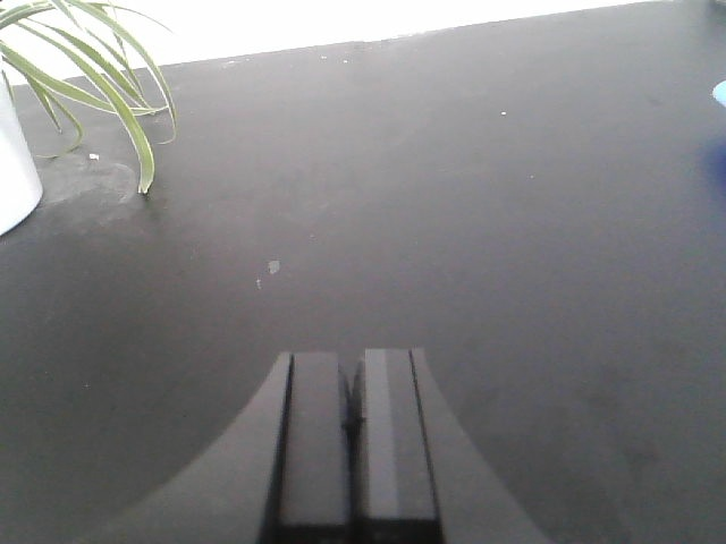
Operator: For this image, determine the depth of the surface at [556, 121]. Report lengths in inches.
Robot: Its depth is about 19.2 in.
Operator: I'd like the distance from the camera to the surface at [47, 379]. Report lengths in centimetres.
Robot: Looks like 32.0 cm.
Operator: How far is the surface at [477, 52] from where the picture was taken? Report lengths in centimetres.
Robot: Roughly 64.9 cm.
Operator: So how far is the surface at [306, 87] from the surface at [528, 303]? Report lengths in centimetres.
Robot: Somewhere around 41.4 cm.
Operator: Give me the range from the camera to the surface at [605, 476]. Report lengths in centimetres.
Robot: It's roughly 23.0 cm from the lens.
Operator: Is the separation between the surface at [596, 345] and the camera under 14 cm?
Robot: No
